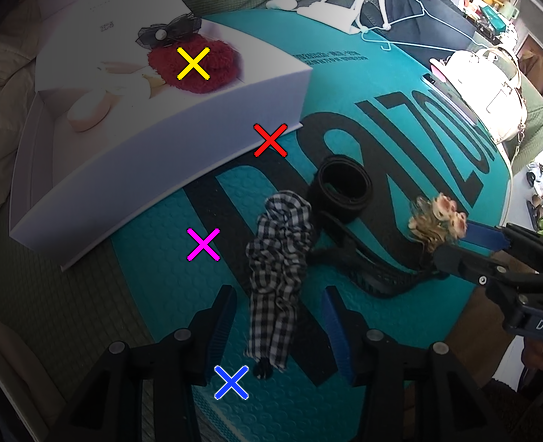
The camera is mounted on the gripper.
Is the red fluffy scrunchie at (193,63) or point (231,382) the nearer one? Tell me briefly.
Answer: Point (231,382), by the look of it.
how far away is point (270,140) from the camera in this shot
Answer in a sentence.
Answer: The camera is 181mm from point (270,140).
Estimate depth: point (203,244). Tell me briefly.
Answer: Close to 138mm.
